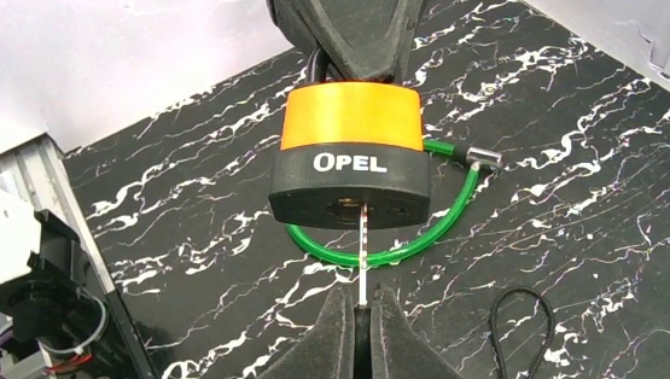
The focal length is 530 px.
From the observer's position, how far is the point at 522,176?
60.4 centimetres

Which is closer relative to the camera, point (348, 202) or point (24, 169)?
point (348, 202)

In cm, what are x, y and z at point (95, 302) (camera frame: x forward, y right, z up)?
(53.1, -23.8, -11.4)

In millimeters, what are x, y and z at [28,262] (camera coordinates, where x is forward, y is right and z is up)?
(421, -239, -58)

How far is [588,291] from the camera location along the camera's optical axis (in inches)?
19.73

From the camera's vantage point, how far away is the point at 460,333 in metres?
0.491

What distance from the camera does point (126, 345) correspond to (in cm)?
52.7

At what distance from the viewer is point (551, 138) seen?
637 millimetres

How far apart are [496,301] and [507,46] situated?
0.418 metres

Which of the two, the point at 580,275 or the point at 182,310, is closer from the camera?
the point at 580,275

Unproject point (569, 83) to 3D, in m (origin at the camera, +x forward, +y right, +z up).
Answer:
(0.694, 0.315, 0.142)

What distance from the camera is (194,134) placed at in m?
0.721

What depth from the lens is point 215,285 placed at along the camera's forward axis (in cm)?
56.4

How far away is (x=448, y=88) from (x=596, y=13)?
0.249 meters

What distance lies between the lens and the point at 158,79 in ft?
2.530

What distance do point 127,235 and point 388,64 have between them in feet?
1.741

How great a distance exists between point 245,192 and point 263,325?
0.180 meters

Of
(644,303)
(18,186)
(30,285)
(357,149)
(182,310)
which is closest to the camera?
(357,149)

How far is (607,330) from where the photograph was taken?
47.3cm

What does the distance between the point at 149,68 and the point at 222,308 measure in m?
0.390

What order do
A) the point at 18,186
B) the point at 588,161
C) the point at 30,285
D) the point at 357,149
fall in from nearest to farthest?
the point at 357,149 < the point at 30,285 < the point at 588,161 < the point at 18,186

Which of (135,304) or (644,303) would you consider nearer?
(644,303)

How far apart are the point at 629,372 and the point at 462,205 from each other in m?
0.234
